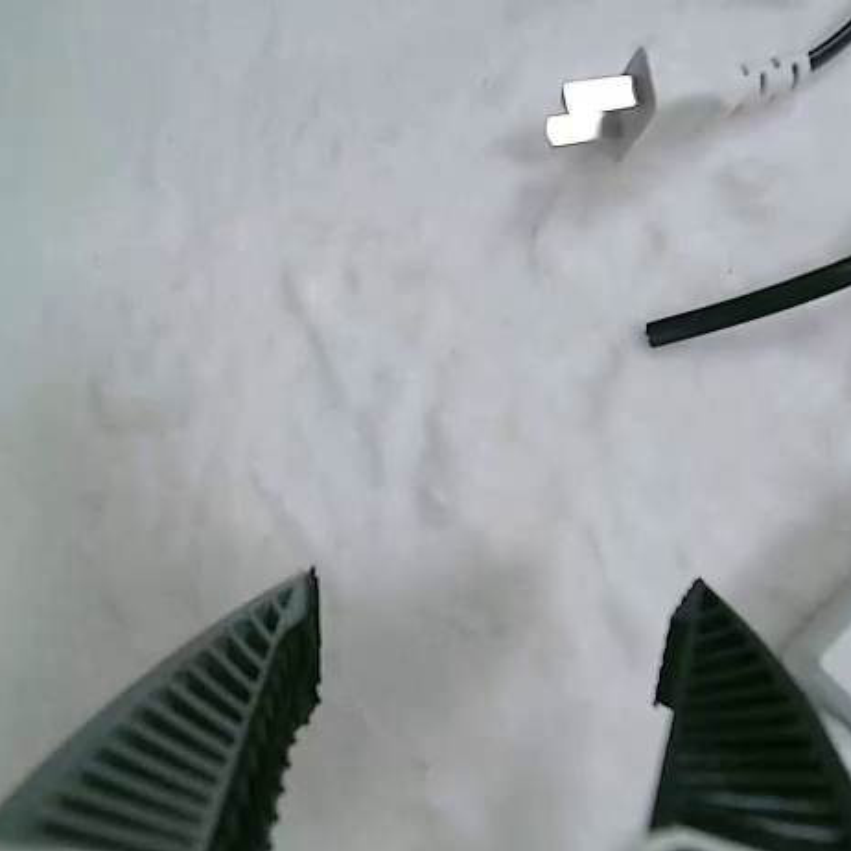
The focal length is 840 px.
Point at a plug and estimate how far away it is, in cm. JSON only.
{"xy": [664, 100], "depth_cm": 14.6}
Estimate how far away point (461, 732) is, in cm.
14.7
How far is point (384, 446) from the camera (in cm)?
16.2
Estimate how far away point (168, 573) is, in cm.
16.8
